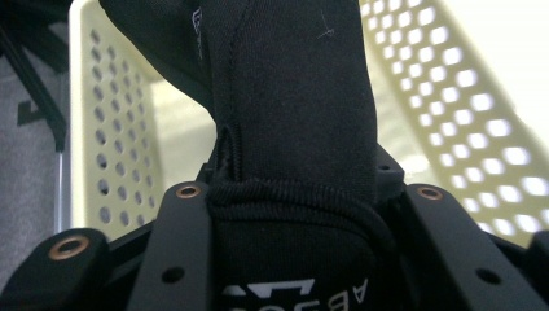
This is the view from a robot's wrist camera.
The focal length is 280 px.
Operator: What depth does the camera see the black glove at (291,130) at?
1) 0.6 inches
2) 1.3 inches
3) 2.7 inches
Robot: 3
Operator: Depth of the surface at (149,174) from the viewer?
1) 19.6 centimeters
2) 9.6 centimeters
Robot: 1
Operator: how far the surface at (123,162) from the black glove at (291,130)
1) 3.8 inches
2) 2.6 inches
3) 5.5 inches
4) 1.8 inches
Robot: 3
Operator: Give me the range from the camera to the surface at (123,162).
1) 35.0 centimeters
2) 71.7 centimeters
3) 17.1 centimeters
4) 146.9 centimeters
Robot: 3
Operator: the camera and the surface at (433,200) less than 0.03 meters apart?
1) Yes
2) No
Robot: 2
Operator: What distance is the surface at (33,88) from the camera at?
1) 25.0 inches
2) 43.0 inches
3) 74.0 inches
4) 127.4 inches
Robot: 2
